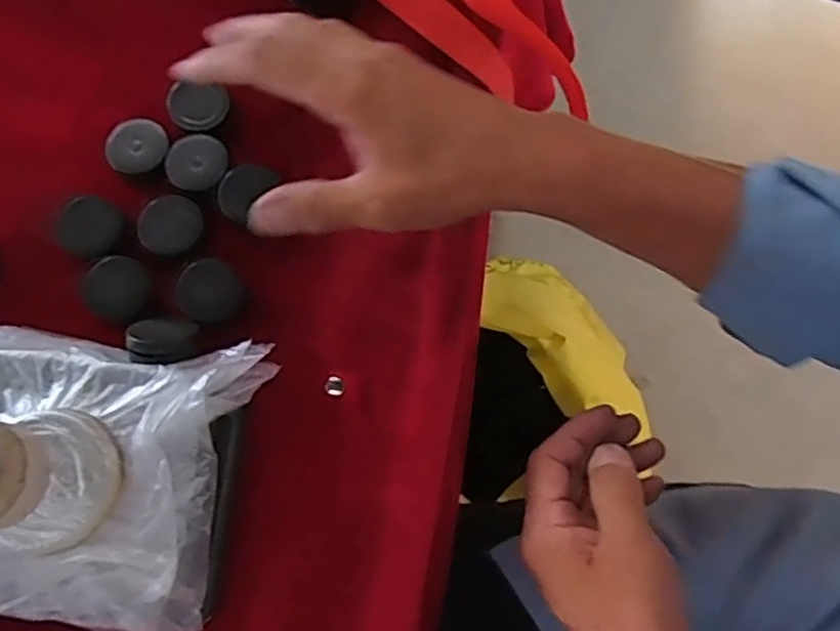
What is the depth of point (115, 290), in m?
0.341
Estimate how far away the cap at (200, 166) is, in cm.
36.2
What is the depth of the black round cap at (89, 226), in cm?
35.0
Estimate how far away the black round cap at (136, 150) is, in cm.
35.9
